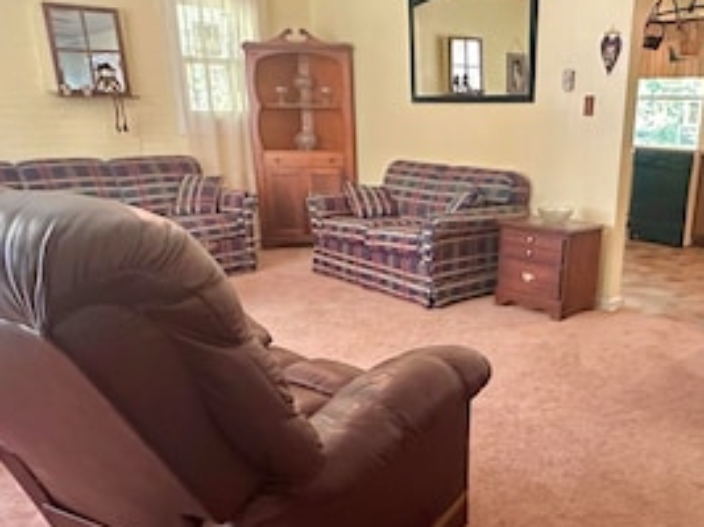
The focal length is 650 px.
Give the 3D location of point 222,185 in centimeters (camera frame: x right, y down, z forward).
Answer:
(-91, -55, 553)

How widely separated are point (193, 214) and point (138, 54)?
1.35 metres

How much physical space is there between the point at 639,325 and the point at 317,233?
2.46 metres

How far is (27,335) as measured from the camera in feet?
3.17

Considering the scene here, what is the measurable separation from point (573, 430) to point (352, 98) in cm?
419

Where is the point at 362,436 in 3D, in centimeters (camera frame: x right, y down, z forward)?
(4, 37, 137)

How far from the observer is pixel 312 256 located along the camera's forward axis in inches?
218

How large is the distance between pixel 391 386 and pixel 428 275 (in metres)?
2.67

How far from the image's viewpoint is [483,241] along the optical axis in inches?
171

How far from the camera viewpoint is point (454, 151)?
204 inches

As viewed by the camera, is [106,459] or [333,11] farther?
[333,11]

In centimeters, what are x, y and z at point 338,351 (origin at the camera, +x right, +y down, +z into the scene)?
(-3, 49, 351)

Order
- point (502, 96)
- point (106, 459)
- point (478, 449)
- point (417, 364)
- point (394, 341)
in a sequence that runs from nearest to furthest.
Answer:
point (106, 459) → point (417, 364) → point (478, 449) → point (394, 341) → point (502, 96)

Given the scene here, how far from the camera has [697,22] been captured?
5.79 metres

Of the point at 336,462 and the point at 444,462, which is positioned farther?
the point at 444,462

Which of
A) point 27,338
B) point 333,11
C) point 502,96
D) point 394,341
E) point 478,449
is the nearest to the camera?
point 27,338

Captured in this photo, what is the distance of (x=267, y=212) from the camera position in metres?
6.15

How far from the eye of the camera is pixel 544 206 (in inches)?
176

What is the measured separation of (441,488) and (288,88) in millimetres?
5200

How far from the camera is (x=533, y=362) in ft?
10.5

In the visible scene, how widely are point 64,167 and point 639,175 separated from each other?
16.0 feet

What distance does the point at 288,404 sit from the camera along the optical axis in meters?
1.18

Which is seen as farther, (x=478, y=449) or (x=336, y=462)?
(x=478, y=449)
